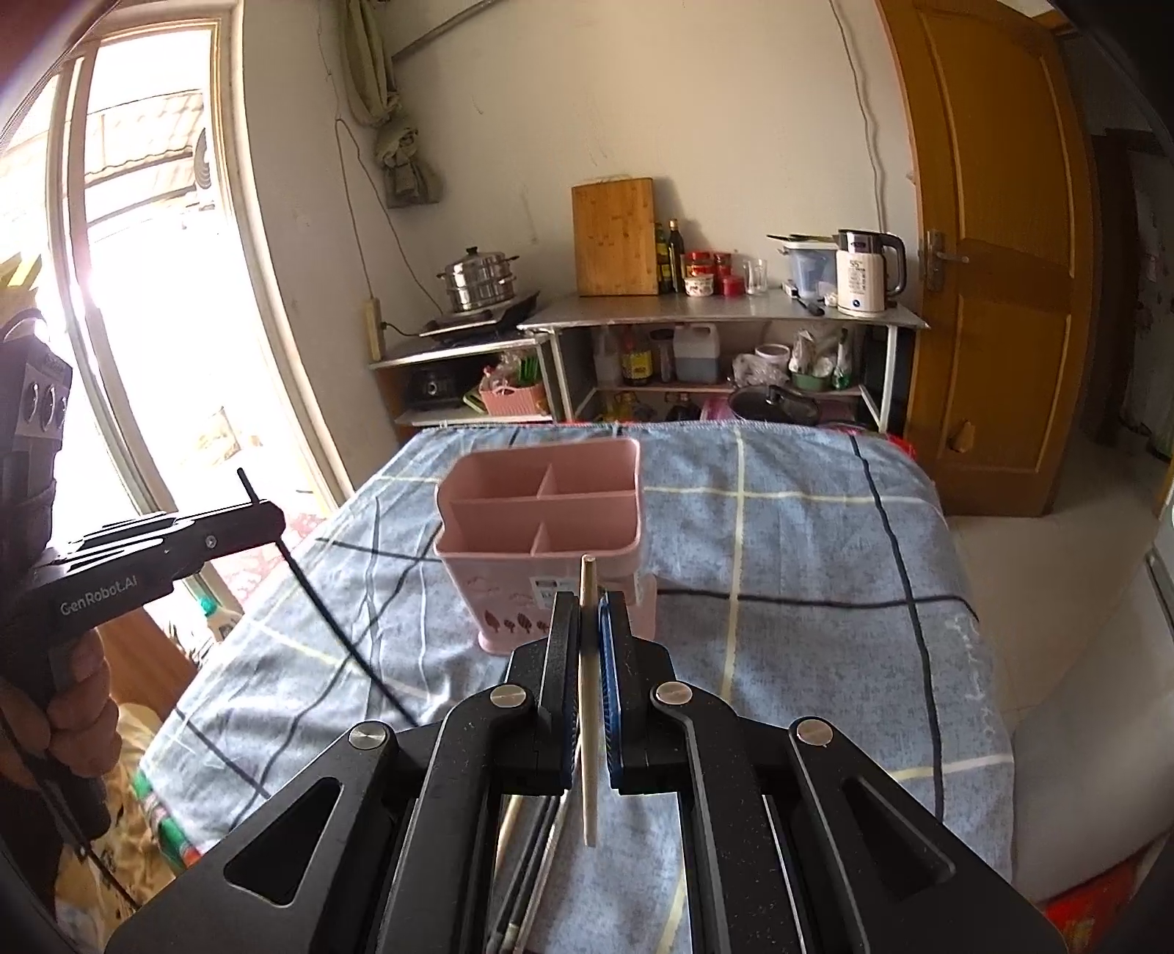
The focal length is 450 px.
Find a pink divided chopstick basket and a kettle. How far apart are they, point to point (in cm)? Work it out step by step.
Pink divided chopstick basket: at (519, 511), depth ~ 33.0 cm
Kettle: at (862, 266), depth ~ 89.7 cm
Difference in the image plane ~ 97.1 cm
Depth difference = 89.7 - 33.0 = 56.7 cm
Straight-line distance = sqrt(difference in the image plane**2 + depth difference**2) = sqrt(97.1**2 + 56.7**2) = 112.4 cm
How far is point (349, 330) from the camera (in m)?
1.402
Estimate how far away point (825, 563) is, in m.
0.369
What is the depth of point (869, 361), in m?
1.283
